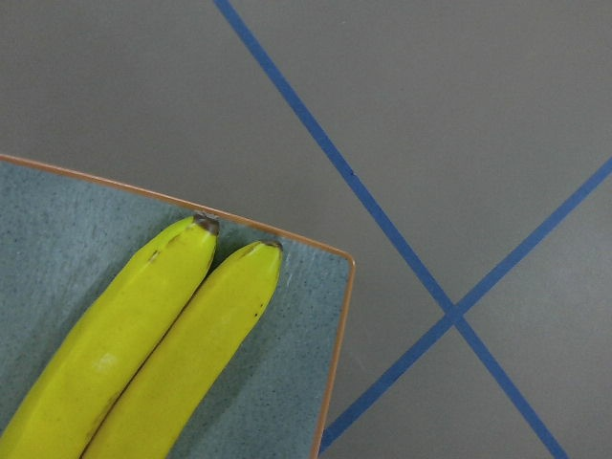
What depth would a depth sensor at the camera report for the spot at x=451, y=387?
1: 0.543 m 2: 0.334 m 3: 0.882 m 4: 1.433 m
2
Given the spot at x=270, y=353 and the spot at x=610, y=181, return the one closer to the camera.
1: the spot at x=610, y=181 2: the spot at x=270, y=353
2
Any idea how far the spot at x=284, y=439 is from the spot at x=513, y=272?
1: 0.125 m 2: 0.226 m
2
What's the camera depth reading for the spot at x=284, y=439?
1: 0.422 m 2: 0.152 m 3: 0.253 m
3
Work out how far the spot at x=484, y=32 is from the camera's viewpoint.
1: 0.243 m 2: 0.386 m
2
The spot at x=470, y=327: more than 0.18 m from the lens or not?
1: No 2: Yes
2
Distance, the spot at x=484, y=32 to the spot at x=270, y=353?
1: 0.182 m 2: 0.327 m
2
